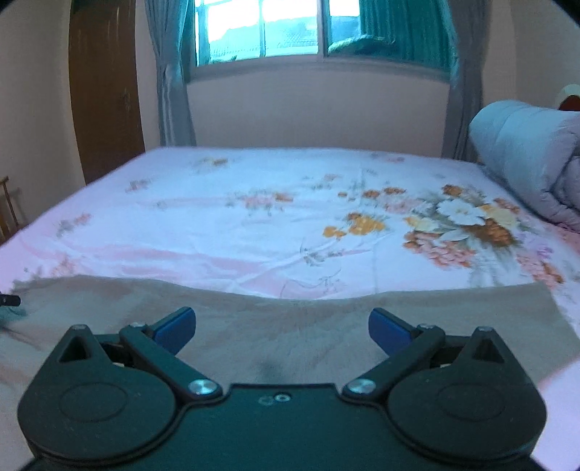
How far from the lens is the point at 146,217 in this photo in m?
0.523

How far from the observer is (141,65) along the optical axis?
1.255 metres

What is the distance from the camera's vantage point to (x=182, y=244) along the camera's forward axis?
0.425 m

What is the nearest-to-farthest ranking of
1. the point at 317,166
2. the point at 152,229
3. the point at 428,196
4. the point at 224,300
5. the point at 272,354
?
the point at 272,354 < the point at 224,300 < the point at 152,229 < the point at 428,196 < the point at 317,166

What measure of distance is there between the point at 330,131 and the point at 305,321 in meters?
1.344

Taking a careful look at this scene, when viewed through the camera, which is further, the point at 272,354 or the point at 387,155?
the point at 387,155

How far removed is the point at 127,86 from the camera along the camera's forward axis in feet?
4.402

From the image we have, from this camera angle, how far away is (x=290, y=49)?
1257mm

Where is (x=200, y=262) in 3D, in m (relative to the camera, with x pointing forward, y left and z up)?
(0.383, 0.129, -0.023)

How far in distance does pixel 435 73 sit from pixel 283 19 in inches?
36.66

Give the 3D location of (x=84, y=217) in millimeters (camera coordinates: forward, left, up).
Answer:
(542, 519, 76)

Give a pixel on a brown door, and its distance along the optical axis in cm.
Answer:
(105, 91), 136.9 cm

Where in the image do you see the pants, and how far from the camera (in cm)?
[290,326], 26.7 cm

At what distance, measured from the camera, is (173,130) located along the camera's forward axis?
1.369 m

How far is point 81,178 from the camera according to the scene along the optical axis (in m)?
1.785

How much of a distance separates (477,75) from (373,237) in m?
1.423

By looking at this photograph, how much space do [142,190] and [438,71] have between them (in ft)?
5.137

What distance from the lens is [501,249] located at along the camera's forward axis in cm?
38.5

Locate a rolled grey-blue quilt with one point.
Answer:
(525,152)

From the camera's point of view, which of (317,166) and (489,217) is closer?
(489,217)

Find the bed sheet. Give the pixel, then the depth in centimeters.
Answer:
(254, 217), 49.5 centimeters

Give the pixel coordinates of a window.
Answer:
[260, 29]
